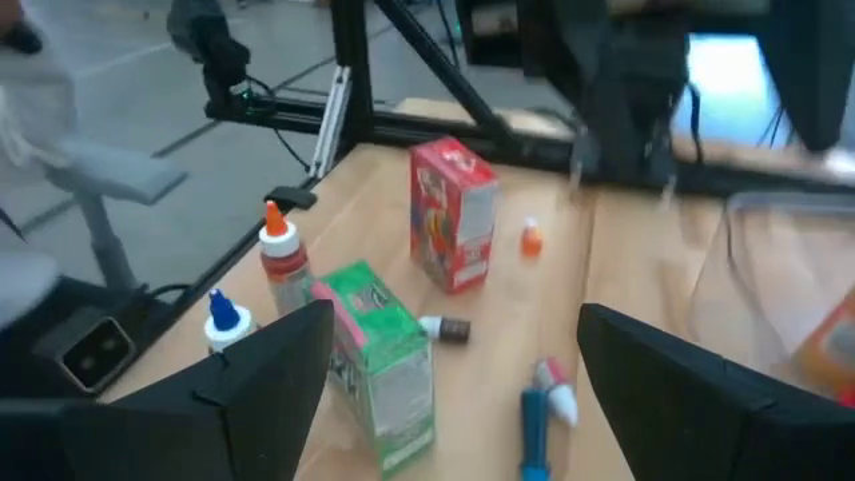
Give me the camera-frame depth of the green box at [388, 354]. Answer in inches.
8.1 in

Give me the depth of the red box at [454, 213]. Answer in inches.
13.5 in

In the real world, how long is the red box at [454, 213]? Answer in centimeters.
13.5 cm

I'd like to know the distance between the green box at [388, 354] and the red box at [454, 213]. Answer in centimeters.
16.2 cm

